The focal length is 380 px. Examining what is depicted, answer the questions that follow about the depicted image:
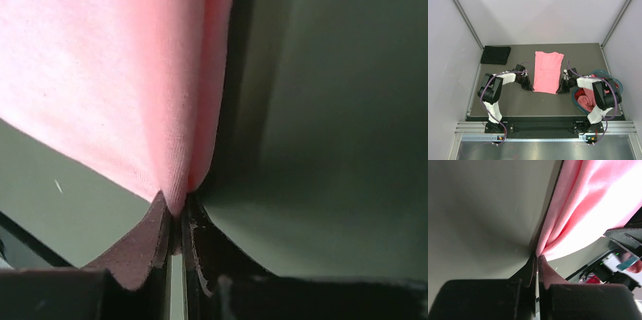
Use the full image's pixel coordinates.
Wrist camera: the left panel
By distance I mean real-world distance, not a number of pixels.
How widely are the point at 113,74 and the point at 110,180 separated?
7.7cm

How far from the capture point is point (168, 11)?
0.09 m

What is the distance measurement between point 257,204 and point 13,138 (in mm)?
180

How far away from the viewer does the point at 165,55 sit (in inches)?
4.06

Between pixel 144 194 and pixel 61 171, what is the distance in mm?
85

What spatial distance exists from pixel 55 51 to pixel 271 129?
0.09m

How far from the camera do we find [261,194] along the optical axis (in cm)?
12.9

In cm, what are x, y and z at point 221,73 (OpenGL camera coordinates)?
(0.2, 2.3, -10.1)

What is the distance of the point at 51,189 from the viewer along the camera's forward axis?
9.72 inches

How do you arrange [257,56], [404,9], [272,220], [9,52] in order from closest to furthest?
[404,9]
[257,56]
[272,220]
[9,52]

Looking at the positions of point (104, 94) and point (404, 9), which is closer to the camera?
point (404, 9)

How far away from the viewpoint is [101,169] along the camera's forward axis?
0.17 m

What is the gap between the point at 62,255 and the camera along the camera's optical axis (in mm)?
329

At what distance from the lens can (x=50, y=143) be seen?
0.18 metres

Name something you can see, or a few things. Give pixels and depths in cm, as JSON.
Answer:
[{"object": "fabric", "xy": [73, 39], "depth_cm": 12.6}]

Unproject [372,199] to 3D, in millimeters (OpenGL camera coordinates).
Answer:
(43, -11, -104)

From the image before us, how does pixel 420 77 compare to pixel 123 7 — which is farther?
pixel 123 7

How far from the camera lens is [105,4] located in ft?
0.35
